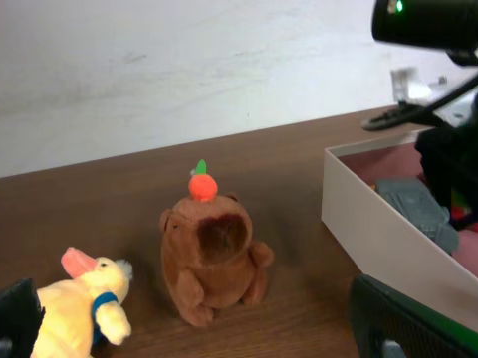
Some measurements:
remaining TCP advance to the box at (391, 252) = 0.133 m
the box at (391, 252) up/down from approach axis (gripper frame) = down: 0.091 m
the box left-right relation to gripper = right
